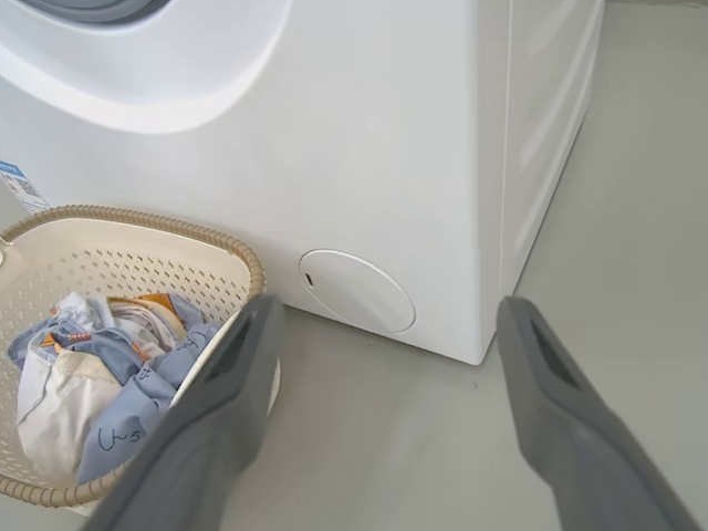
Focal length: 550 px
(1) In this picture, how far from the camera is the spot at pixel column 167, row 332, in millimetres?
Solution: 478 mm
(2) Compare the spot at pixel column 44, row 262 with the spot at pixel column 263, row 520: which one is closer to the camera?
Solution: the spot at pixel column 263, row 520
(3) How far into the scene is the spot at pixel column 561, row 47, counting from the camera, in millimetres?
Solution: 406 mm
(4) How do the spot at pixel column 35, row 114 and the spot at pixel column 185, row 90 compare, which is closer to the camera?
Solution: the spot at pixel column 185, row 90
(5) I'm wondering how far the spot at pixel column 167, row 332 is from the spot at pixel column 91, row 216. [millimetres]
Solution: 135 mm
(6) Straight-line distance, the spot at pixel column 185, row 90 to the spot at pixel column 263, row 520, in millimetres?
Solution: 321 mm
